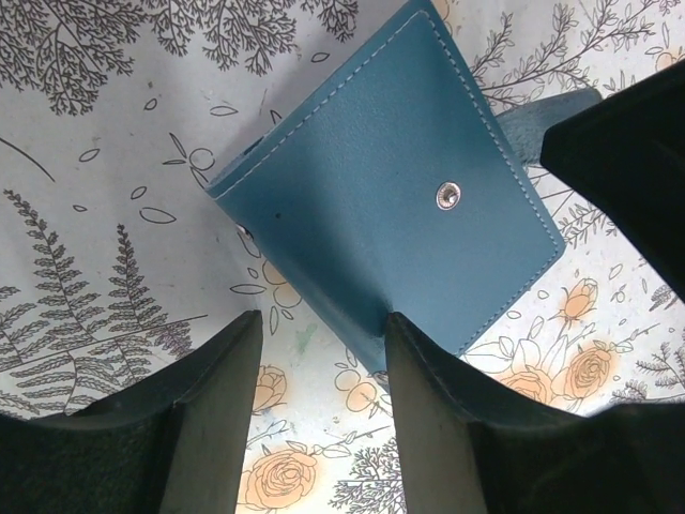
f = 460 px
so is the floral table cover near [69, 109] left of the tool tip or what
yep
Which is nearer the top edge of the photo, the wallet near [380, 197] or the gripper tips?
The wallet near [380, 197] is closer to the top edge than the gripper tips.
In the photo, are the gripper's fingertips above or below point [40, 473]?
In the photo, the gripper's fingertips are above point [40, 473].
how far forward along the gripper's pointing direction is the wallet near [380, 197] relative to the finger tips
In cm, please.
1.9 centimetres ahead.
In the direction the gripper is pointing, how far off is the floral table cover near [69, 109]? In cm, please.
About 2.5 centimetres.
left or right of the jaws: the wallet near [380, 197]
Right, no doubt.
